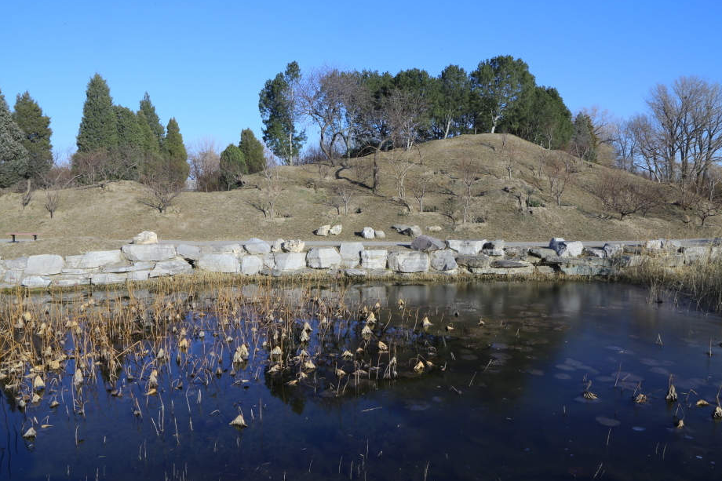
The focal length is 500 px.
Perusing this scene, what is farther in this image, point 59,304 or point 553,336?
point 59,304

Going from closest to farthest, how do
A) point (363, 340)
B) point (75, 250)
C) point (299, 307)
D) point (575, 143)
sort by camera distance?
1. point (363, 340)
2. point (299, 307)
3. point (75, 250)
4. point (575, 143)

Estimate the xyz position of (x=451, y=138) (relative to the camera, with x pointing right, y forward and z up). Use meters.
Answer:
(6.00, 33.03, 6.74)

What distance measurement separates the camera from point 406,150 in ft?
94.2

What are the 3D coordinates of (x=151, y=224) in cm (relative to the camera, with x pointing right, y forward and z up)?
(-722, 1738, 57)

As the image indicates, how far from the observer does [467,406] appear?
14.5 ft

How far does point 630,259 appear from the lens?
37.8 ft

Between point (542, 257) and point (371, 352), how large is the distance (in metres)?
7.31

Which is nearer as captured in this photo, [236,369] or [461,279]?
[236,369]

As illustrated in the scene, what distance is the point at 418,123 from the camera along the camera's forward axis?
30.0 meters

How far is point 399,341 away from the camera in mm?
6363

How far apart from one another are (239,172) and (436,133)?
1649cm

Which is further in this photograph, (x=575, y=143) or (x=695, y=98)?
(x=575, y=143)

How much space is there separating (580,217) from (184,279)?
14.4 m

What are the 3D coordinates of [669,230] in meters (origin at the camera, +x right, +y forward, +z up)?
(11.09, 17.77, 0.37)

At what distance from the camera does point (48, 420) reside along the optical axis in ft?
13.9

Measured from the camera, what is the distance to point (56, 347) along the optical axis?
225 inches

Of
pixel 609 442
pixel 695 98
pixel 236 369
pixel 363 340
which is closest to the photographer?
pixel 609 442

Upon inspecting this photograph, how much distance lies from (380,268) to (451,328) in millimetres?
4466

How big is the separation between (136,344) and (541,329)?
5.36 meters

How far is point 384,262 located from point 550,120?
1123 inches

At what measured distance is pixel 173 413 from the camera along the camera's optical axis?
4.33 m

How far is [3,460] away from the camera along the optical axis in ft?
11.8
